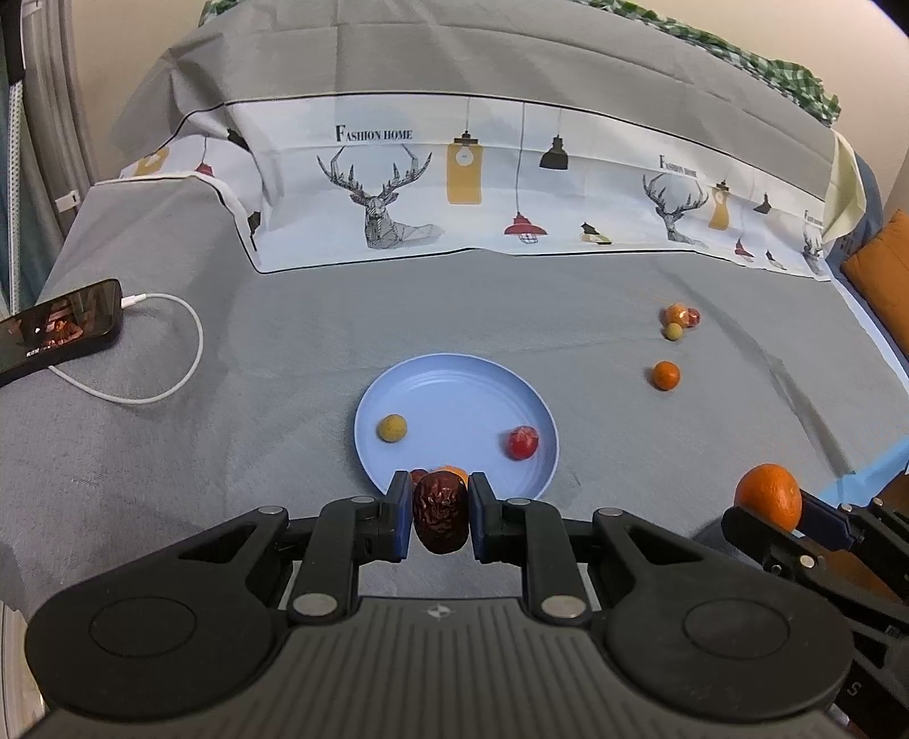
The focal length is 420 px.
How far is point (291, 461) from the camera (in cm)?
37.4
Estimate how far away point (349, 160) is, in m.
0.601
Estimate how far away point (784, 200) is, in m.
0.755
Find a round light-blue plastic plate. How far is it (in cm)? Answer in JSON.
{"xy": [462, 403], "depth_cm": 44.1}
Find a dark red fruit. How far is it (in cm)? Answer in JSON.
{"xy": [522, 440], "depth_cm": 39.9}
